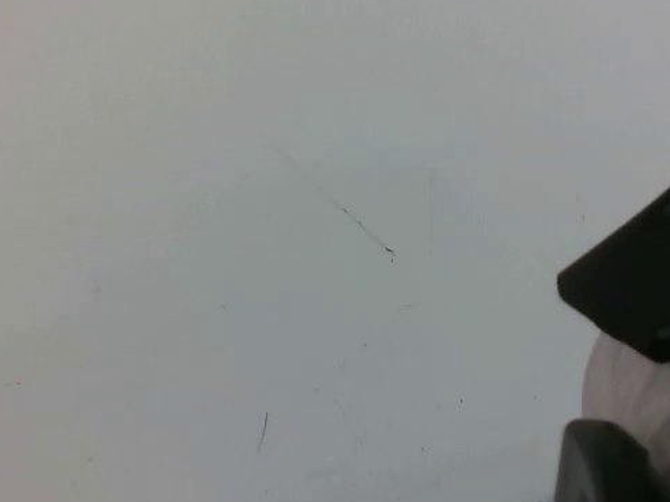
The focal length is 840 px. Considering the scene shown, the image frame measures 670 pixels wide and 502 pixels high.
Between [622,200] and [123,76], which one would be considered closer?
[123,76]

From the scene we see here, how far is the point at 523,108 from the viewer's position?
658 millimetres

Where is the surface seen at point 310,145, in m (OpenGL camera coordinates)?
(-0.016, 0.070, -0.560)

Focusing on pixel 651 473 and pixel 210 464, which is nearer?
pixel 651 473

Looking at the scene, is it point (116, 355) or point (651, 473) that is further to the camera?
point (116, 355)

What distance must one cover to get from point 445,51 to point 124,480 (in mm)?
366

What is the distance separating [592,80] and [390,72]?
0.664 feet

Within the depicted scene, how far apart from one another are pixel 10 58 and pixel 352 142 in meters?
0.225

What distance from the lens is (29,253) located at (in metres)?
0.468

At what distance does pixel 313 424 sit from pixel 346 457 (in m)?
0.043

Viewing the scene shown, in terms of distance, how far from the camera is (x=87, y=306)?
19.19 inches

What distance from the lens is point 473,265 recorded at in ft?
2.155

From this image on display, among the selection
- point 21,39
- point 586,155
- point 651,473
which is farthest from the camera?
point 586,155

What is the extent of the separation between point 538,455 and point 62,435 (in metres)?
0.426

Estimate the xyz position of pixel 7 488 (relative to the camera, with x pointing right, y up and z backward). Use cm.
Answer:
(-18.2, -13.3, -46.7)

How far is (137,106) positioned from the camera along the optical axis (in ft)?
1.623

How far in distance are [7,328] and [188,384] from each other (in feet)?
0.384

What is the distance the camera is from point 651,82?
2.402 ft

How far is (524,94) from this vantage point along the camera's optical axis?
2.152ft

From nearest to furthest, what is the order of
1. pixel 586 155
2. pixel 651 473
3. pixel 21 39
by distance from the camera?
pixel 651 473 → pixel 21 39 → pixel 586 155

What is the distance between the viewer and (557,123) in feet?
2.230

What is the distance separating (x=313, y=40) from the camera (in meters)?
0.551

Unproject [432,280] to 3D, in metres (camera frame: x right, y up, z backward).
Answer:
(0.074, -0.023, -0.636)
